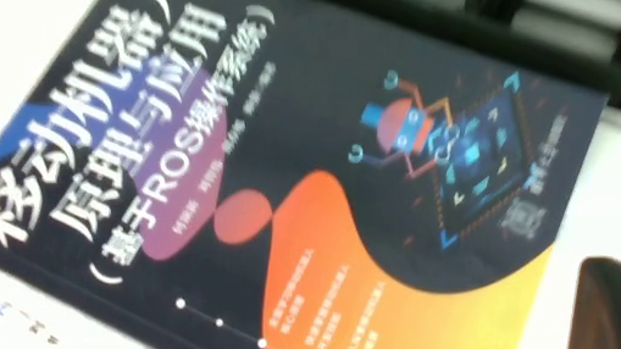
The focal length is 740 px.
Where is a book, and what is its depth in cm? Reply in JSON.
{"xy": [298, 192], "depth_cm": 31.4}
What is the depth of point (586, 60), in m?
0.33
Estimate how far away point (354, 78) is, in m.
0.34
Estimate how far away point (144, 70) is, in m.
0.35
